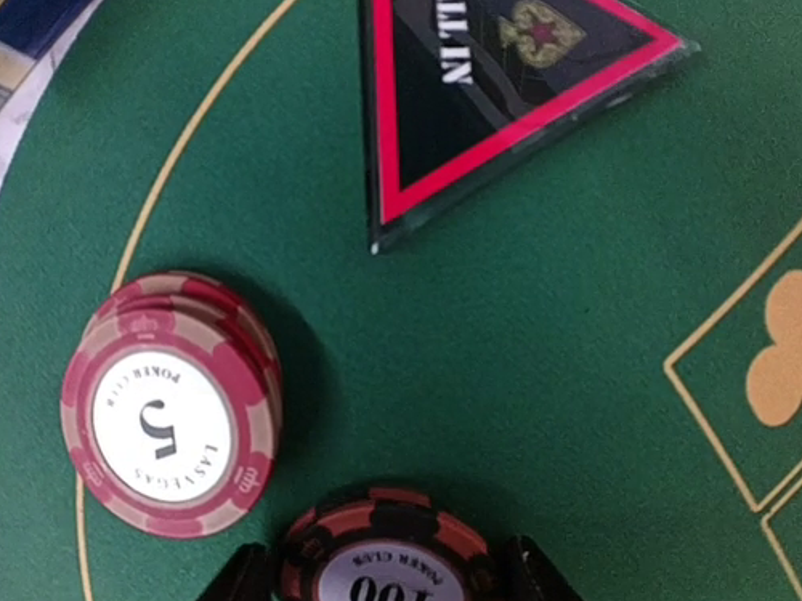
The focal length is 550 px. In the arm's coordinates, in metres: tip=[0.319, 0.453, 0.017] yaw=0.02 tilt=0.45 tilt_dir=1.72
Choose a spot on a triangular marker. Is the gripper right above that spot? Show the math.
Triangular marker: pixel (491, 50)
Going straight down, the gripper lands at: (385, 571)
Error right in the picture ≈ 0.019 m
Error up in the picture ≈ 0.091 m
Picture right, in the arm's axes = (cos(yaw), sin(yaw)) = (cos(0.02), sin(0.02)) = (1.000, 0.020)
Picture up, in the arm's axes = (-sin(yaw), cos(yaw)) = (-0.020, 1.000)
Move = error right · picture right + error up · picture up = 0.019 · (1.000, 0.020) + 0.091 · (-0.020, 1.000) = (0.017, 0.091) m
Goal = tip + move = (0.319, 0.453) + (0.017, 0.091) = (0.336, 0.544) m
Length of the move = √(0.017² + 0.091²) = 0.093 m
Lined up (within 0.02 m)? 0.093 ≥ 0.02, so no
